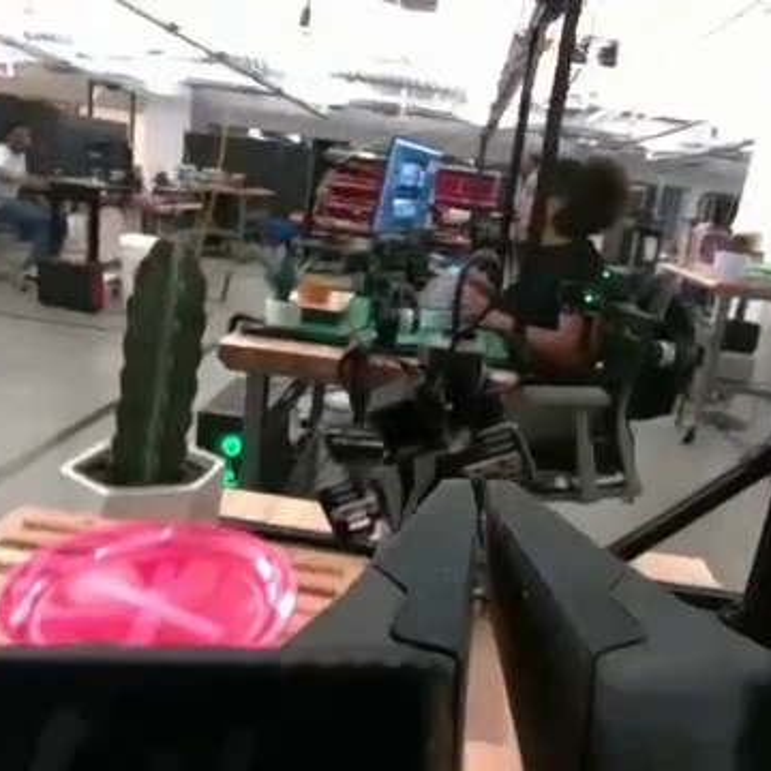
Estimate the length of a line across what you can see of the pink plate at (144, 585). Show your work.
Actual size ≈ 15.8 cm
Opposite edges: (8, 582), (294, 587)
Apparent size = √((294 - 8)² + (587 - 582)²) = 286 px
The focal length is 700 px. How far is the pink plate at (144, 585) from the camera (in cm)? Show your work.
Depth = focal length × actual size / apparent size = 700 × 15.8 / 286 = 38.7 cm
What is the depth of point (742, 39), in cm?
475.3
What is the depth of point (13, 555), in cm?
43.4
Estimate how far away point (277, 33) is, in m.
5.131
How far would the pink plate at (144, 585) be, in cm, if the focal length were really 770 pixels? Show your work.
Depth = focal length × actual size / apparent size = 770 × 15.8 / 286 = 42.5 cm
